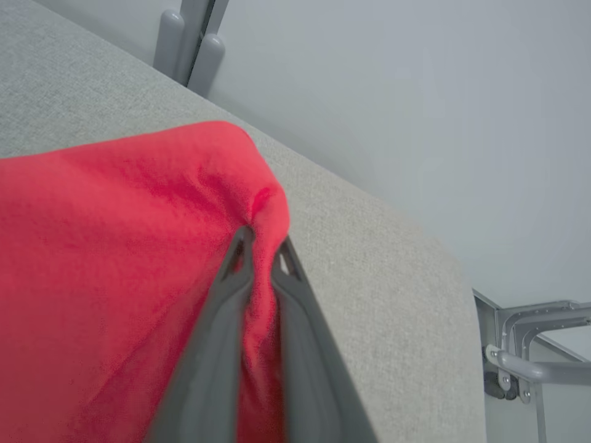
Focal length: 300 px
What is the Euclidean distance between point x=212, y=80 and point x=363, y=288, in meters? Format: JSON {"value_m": 0.45}
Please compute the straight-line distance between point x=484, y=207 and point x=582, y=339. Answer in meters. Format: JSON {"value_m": 0.54}
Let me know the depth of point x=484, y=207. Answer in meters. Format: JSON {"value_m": 0.61}
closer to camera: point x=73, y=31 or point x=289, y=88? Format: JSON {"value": "point x=73, y=31"}
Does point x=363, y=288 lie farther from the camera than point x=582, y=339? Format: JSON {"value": false}
